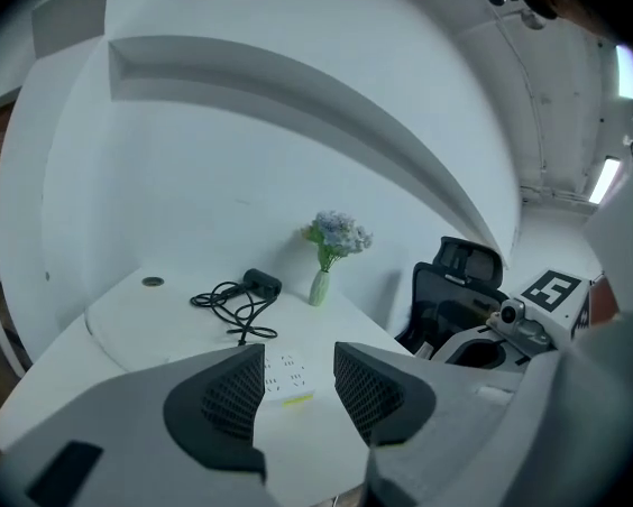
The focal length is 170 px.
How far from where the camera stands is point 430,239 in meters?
1.02

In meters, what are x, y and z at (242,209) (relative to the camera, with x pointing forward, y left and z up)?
(0.530, 0.246, 0.151)

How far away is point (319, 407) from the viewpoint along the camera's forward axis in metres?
0.22

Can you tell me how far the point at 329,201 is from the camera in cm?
65.8

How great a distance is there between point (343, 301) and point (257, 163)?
2.032ft

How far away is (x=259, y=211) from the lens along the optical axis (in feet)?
1.83

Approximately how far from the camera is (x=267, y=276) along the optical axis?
0.54 metres

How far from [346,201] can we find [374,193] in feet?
0.53

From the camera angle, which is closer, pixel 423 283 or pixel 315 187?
pixel 315 187

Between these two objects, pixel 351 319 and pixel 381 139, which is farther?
pixel 381 139

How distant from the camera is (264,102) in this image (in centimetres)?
46.7

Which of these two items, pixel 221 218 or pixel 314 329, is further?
pixel 221 218

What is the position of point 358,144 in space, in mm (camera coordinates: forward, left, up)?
(656, -187, 473)

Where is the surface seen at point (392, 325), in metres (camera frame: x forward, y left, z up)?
(1.057, -0.519, -0.489)

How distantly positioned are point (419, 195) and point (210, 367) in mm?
1118

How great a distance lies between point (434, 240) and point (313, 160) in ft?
3.22

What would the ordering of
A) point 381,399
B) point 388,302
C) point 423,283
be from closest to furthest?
point 381,399, point 423,283, point 388,302

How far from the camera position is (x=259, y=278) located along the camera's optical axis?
0.52 m

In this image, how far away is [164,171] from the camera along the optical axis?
15.41 inches

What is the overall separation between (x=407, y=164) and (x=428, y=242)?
20.56 inches

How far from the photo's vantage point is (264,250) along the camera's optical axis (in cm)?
59.2

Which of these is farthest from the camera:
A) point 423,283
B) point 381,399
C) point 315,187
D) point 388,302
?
point 388,302

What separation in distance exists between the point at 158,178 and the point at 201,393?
643 millimetres
